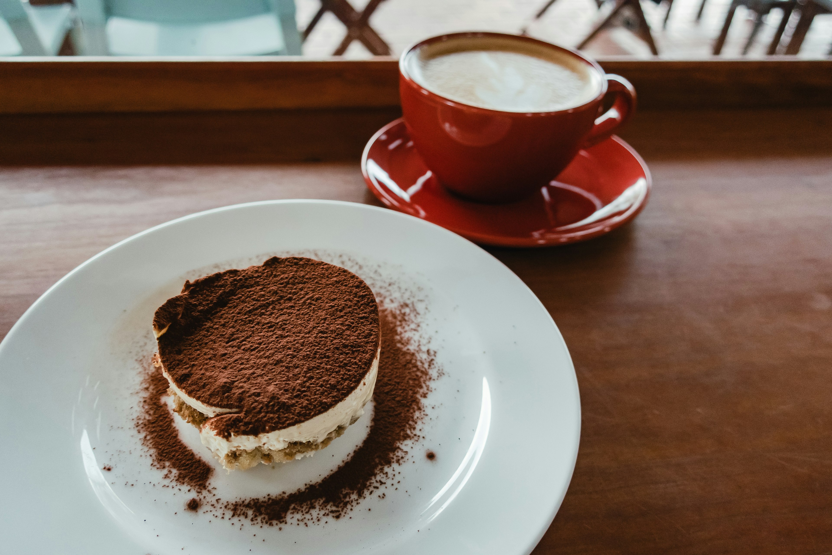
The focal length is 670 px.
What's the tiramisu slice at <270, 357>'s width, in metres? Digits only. 0.08
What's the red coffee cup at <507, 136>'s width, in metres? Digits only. 0.11
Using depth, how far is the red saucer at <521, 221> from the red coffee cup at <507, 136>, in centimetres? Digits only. 5
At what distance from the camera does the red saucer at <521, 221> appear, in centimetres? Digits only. 35
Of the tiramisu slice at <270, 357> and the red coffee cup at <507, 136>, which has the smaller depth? tiramisu slice
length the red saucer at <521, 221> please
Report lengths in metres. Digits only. 0.15
